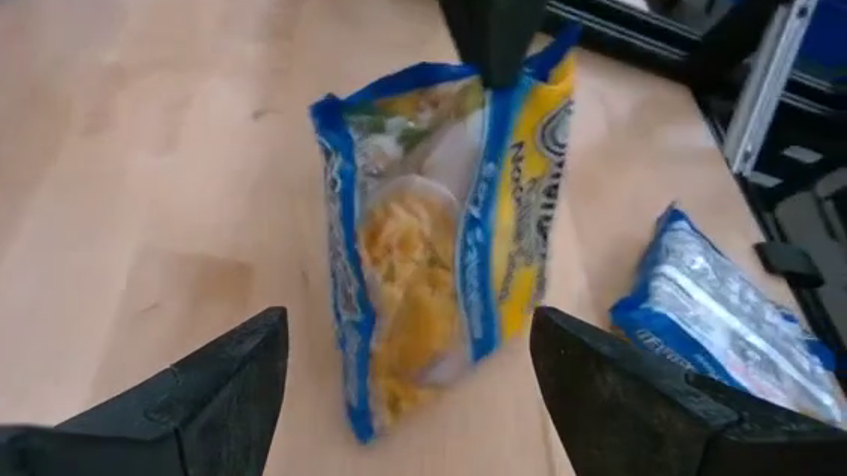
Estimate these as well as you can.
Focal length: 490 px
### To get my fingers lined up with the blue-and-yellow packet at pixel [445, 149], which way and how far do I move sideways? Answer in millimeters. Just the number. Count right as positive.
11

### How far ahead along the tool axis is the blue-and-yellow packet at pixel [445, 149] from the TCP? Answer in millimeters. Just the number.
47

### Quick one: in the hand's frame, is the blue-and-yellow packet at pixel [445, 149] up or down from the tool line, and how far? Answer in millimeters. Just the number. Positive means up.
35

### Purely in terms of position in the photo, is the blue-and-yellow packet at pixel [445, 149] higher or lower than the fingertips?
higher

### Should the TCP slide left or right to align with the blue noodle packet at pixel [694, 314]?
right

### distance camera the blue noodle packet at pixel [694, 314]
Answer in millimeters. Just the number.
247

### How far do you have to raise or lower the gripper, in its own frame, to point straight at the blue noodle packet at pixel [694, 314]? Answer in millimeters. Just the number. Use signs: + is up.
-59

